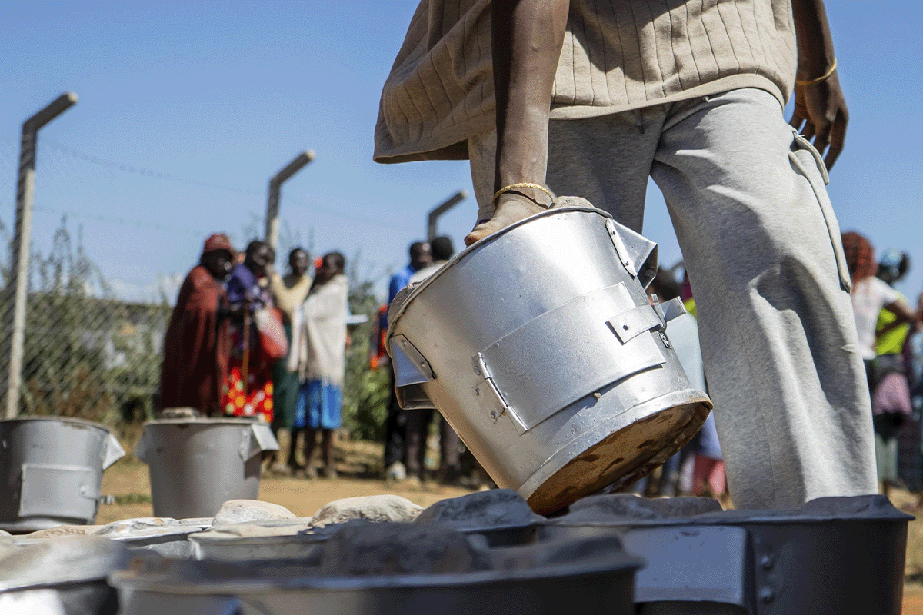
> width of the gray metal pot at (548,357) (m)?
0.28 metres.
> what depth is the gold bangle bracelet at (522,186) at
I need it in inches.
62 inches.
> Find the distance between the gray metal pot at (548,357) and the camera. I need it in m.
1.48 metres.
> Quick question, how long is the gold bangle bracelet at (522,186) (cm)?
6 centimetres.
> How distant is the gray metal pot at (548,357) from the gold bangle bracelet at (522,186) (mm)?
201 millimetres.
